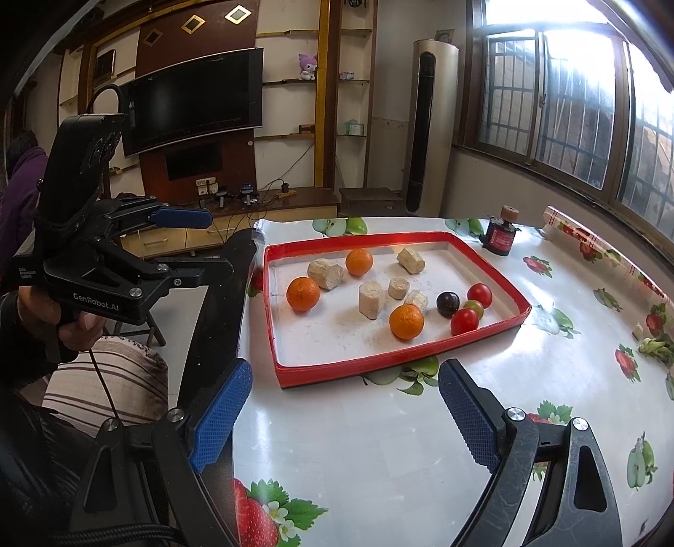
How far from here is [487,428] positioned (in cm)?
6.6

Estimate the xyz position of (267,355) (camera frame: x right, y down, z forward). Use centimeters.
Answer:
(-7.1, 6.1, 23.0)

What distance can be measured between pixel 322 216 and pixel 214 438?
1.866 m

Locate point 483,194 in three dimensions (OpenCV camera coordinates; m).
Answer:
(1.042, -0.713, 1.644)

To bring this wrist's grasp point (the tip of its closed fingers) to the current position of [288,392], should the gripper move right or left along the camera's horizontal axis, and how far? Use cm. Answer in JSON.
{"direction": "left", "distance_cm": 4.7}

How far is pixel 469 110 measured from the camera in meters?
1.543

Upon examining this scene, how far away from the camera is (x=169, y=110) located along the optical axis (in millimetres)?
1279

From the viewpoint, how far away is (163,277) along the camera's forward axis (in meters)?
0.120

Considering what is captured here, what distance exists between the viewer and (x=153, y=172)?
1.595 meters

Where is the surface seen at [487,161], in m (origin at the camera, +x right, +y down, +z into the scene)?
(1.050, -0.940, 1.521)

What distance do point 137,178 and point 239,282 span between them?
232.4 cm

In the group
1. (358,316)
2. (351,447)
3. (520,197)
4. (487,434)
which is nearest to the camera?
(487,434)

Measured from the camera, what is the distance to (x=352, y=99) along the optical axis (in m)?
1.674

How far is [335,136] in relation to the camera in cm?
179.3

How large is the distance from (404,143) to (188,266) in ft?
7.513

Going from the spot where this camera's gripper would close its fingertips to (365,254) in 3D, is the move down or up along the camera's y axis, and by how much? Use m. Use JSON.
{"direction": "up", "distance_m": 0.081}

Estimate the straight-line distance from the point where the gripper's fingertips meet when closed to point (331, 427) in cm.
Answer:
8.5

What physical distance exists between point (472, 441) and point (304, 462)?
0.129m

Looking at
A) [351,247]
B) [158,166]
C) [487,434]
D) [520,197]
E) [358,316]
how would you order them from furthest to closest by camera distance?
[158,166]
[520,197]
[351,247]
[358,316]
[487,434]

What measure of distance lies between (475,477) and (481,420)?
13.0cm

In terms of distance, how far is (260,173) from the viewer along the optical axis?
1.929m

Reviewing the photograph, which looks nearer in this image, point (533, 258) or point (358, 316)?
point (358, 316)

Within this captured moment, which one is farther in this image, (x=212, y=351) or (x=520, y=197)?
(x=520, y=197)

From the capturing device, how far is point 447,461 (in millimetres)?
153

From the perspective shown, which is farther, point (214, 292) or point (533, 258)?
point (533, 258)

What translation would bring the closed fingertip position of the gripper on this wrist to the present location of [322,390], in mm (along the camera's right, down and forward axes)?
(-19, 48, 76)

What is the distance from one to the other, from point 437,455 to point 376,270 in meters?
0.246
